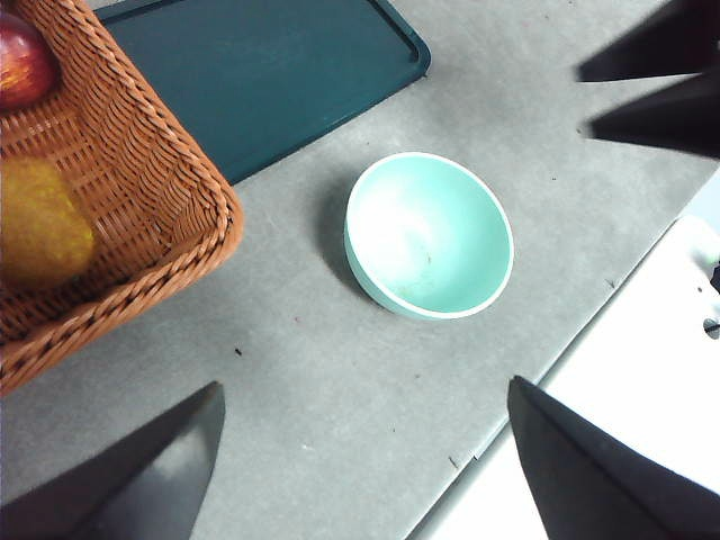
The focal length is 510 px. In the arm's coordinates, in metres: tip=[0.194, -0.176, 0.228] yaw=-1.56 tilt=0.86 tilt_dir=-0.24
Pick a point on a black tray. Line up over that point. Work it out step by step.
Black tray: pixel (260, 68)
Where the gripper would land: (274, 474)
Error right in the picture ≈ -0.036 m
Error up in the picture ≈ 0.295 m
Picture right, in the arm's axes = (cos(yaw), sin(yaw)) = (cos(-1.56), sin(-1.56)) = (0.011, -1.000)
Picture up, in the arm's axes = (-sin(yaw), cos(yaw)) = (1.000, 0.011)
Move = error right × picture right + error up × picture up = -0.036 × (0.011, -1.000) + 0.295 × (1.000, 0.011) = (0.295, 0.039) m
Goal = tip + move = (0.194, -0.176) + (0.295, 0.039) = (0.489, -0.137) m
Distance to move = √(0.295² + 0.039²) = 0.298 m
Lined up to begin with (within 0.02 m)? 0.298 ≥ 0.02, so no
